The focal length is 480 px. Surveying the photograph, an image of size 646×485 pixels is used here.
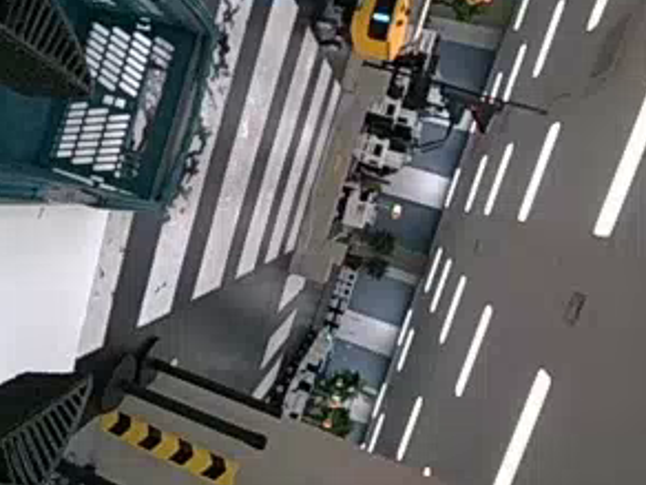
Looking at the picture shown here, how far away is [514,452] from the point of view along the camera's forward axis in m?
4.13

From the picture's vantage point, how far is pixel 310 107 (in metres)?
4.94

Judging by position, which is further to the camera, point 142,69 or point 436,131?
point 436,131

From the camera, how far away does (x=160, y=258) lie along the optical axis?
102.69 inches

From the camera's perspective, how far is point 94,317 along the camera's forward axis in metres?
2.12

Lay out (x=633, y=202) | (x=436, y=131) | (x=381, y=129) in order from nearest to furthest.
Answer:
(x=633, y=202) < (x=381, y=129) < (x=436, y=131)

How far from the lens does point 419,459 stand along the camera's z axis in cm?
743.0

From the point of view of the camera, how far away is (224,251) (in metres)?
3.65

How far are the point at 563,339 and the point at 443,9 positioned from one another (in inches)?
528.71

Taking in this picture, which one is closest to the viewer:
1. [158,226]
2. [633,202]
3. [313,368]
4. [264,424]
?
[158,226]

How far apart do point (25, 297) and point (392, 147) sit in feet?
31.96

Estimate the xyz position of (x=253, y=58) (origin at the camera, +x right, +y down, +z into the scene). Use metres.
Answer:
(-0.448, -1.176, 3.013)

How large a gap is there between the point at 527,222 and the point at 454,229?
5764 mm

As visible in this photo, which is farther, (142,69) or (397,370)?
(397,370)

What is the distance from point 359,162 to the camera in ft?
33.63

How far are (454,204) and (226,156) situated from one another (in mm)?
10873

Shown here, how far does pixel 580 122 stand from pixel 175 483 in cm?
518.6

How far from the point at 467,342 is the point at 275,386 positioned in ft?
13.03

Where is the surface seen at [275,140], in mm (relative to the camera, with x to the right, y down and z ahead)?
(-411, -869, 4055)

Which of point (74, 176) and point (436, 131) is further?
point (436, 131)

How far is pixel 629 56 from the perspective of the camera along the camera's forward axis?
462.2 cm

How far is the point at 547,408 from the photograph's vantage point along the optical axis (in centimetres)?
387.3

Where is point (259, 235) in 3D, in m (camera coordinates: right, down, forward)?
(-0.608, -0.065, 4.542)
